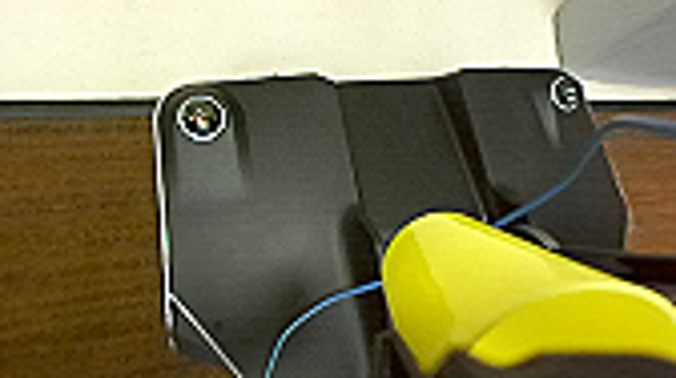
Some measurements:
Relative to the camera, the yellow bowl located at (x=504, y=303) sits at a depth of 0.12 meters.
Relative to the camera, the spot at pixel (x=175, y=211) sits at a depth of 0.40 meters.
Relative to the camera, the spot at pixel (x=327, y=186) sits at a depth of 0.44 meters.
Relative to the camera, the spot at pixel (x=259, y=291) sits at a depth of 0.40 meters.
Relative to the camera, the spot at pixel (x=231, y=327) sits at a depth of 0.38 meters.
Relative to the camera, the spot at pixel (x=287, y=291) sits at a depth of 0.40 meters.
